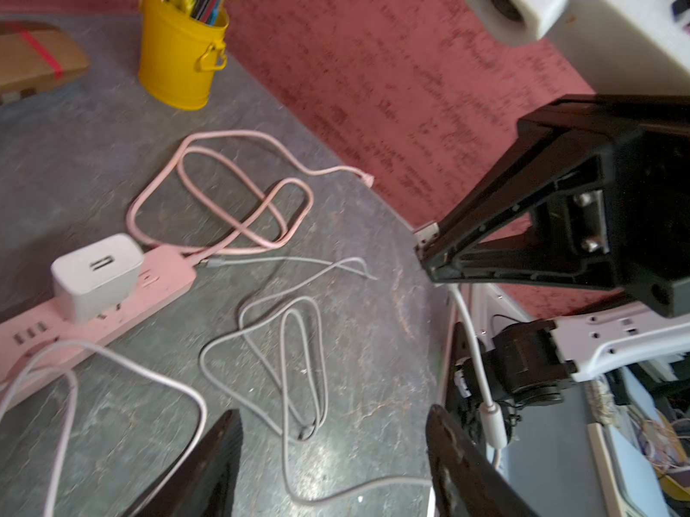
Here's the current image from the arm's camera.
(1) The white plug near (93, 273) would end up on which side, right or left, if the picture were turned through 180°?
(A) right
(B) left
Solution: A
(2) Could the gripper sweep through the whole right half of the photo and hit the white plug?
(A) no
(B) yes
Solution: A
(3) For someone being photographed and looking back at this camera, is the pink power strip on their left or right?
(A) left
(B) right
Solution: B
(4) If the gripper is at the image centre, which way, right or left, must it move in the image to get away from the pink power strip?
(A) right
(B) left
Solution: A
